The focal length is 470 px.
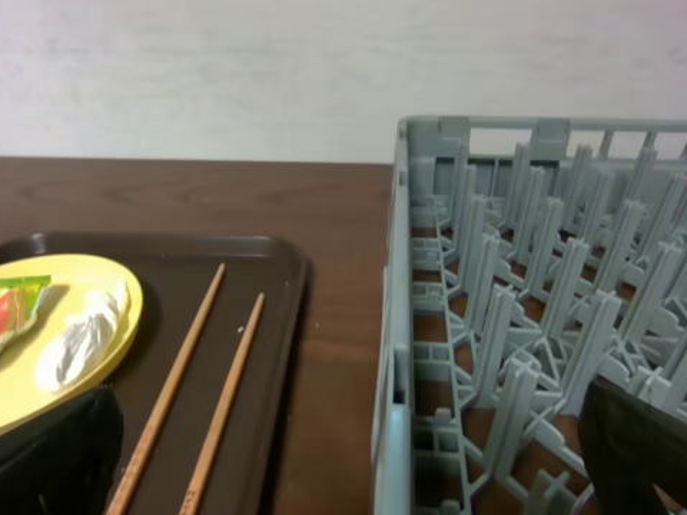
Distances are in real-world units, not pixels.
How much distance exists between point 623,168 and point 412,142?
192 millimetres

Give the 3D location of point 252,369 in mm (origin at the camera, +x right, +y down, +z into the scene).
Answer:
(-62, 76, 314)

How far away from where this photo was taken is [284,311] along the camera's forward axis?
36.3 cm

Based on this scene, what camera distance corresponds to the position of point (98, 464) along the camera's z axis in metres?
0.09

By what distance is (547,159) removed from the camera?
1.483 feet

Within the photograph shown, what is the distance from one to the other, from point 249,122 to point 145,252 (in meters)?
0.24

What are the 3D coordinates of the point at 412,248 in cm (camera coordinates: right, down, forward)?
(6.2, -0.8, 42.0)

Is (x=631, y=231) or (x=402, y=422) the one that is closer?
(x=402, y=422)

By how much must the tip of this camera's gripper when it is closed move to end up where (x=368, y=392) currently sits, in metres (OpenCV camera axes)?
(0.017, 0.053, 0.207)

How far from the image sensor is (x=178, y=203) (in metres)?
0.52

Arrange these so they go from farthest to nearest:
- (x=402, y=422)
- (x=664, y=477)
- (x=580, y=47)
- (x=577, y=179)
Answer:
(x=580, y=47)
(x=577, y=179)
(x=402, y=422)
(x=664, y=477)

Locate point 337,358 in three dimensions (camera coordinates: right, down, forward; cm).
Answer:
(-0.5, 7.1, 32.7)

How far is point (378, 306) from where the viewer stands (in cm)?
37.2

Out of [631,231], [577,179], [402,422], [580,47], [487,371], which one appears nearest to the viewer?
[402,422]

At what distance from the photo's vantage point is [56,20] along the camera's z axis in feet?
1.78

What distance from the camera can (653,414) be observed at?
77 mm

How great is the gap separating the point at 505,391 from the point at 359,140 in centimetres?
44.3

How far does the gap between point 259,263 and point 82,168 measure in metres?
0.36

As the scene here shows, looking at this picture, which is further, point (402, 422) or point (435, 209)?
point (435, 209)

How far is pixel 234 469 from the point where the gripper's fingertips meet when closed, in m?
0.19

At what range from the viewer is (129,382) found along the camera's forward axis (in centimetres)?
30.6

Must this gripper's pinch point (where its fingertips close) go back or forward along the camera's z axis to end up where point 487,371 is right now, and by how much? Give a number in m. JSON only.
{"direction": "forward", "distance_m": 0.179}

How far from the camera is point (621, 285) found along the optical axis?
0.37 meters

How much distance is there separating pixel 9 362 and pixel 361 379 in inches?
9.61

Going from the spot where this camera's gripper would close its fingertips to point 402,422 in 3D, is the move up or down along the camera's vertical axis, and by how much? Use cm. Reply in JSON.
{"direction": "down", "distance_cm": 2.5}

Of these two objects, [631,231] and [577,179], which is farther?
[577,179]

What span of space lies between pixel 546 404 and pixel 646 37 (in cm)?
44.7
